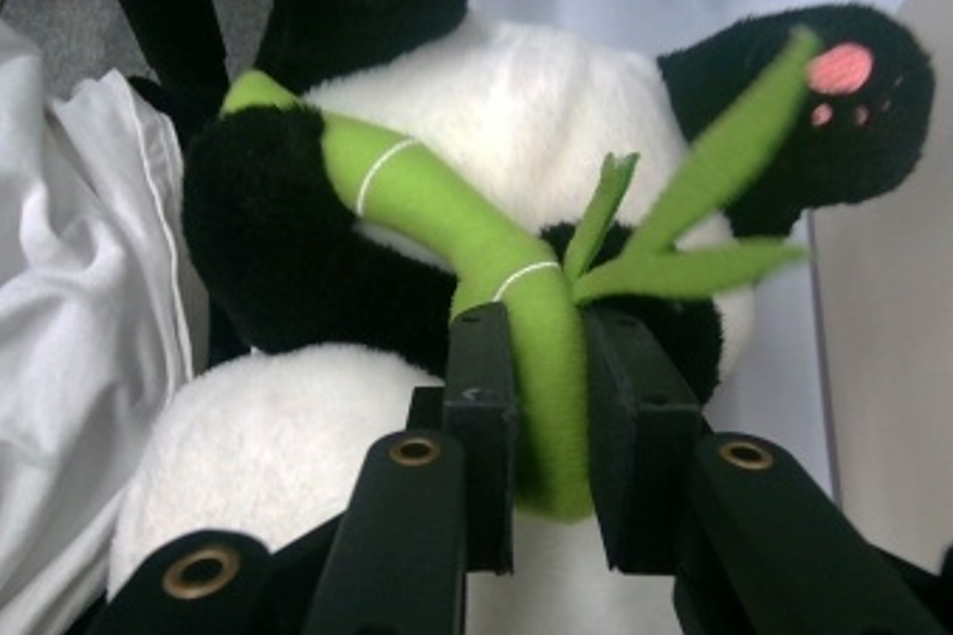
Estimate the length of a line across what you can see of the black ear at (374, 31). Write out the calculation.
Physical size ~ 4.3 cm
Edges: (266, 31), (446, 31)
Size in the image = 446 - 266 = 180 px
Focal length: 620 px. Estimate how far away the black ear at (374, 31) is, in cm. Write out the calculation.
Depth = focal length * physical size / size in the image = 620 * 4.3 / 180 = 14.8 cm
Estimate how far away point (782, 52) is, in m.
0.132
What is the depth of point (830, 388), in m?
0.223
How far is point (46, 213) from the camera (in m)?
0.271
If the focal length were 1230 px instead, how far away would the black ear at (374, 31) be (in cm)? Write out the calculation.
Depth = focal length * physical size / size in the image = 1230 * 4.3 / 180 = 29.4 cm
